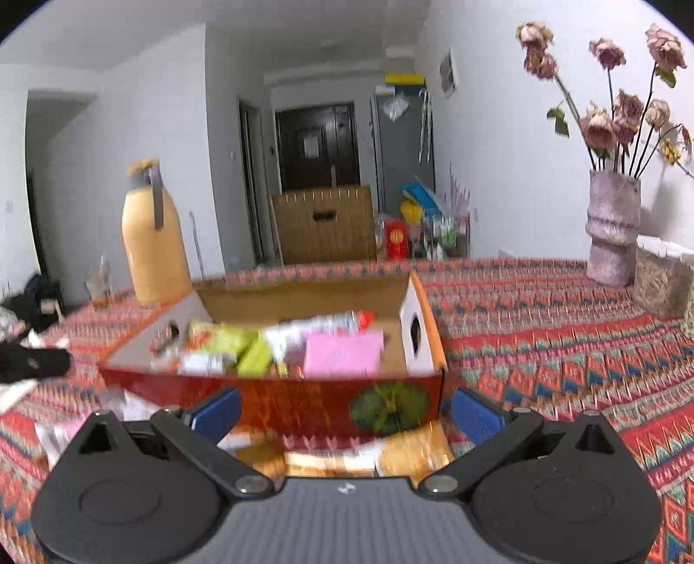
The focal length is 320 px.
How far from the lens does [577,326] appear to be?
374mm

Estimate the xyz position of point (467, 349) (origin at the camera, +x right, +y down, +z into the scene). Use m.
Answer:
(0.140, 0.043, 0.360)

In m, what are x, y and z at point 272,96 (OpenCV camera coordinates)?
(-1.145, -3.259, 3.977)

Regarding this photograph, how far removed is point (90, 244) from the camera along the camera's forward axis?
2682mm

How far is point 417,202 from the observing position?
101.51 inches

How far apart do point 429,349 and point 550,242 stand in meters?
1.04

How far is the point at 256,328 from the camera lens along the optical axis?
456 mm

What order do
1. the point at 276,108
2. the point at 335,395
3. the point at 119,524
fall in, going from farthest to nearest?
the point at 276,108 → the point at 335,395 → the point at 119,524

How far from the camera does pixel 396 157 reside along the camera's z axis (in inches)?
109.08

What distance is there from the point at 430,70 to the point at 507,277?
2730 mm

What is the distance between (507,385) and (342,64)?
15.851 feet

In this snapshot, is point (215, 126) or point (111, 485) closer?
point (111, 485)

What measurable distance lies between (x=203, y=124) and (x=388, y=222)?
1.90 m

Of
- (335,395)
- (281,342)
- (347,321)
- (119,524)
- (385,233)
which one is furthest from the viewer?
(385,233)

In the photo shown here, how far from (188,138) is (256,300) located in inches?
108.05

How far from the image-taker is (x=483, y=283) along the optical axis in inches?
21.99

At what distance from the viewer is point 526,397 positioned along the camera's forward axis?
26.9cm

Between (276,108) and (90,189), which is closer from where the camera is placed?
(90,189)

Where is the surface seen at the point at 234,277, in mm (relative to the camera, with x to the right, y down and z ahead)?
(-266, -84, 722)

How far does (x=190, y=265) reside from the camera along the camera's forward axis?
110.15 inches

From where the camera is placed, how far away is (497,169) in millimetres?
1375

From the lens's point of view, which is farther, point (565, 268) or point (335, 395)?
point (565, 268)

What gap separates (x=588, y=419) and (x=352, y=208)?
1.23m
